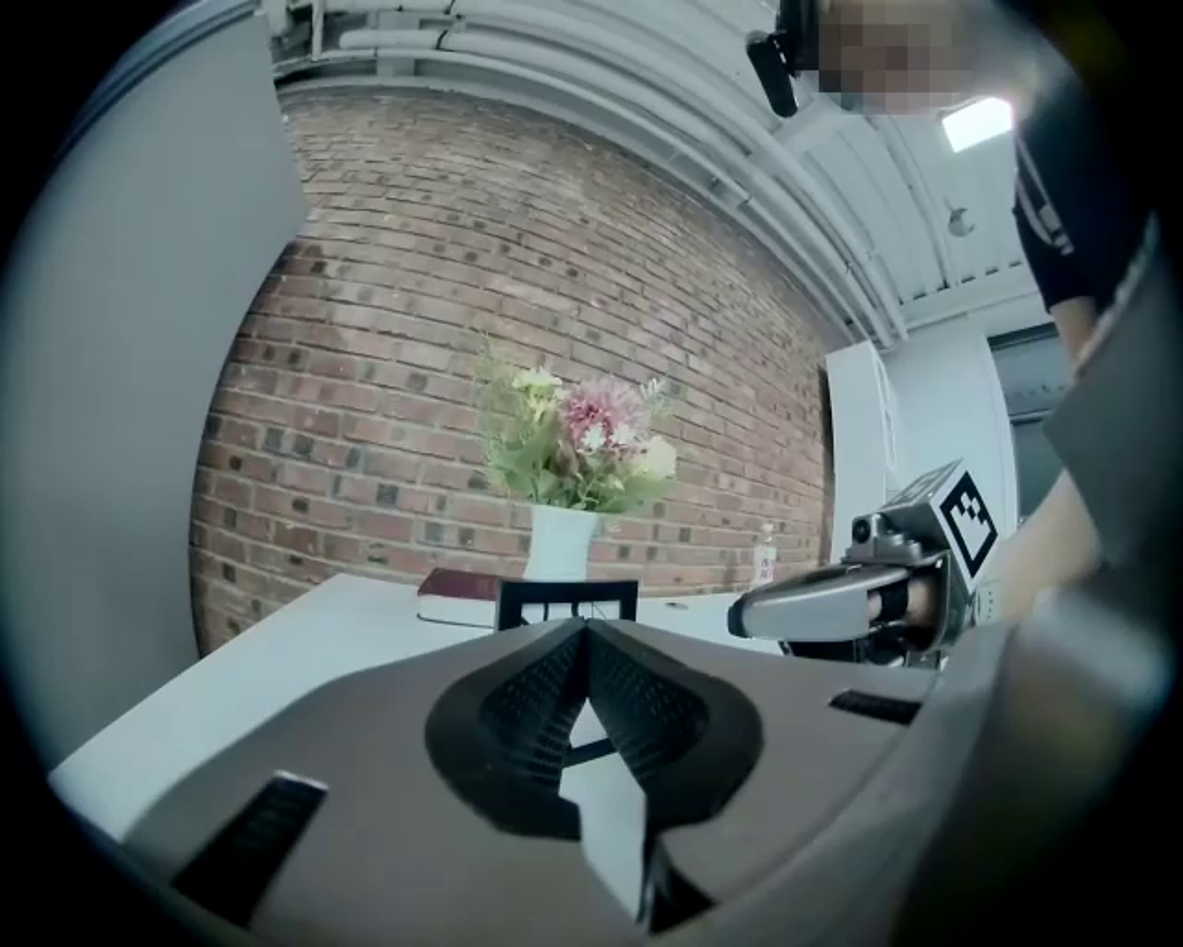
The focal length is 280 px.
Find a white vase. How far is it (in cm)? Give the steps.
Pixel: (561, 541)
Edges: (532, 541), (589, 549)
Span in pixels = sqrt((589 - 532)^2 + (549 - 541)^2) = 58 px
Real span ≈ 4.6 cm
Distance from the camera = focal length * real span / span in pixels = 280 * 4.6 / 58 = 22.2 cm
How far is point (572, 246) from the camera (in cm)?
67.8
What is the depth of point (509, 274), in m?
0.599
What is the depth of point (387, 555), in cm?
46.0
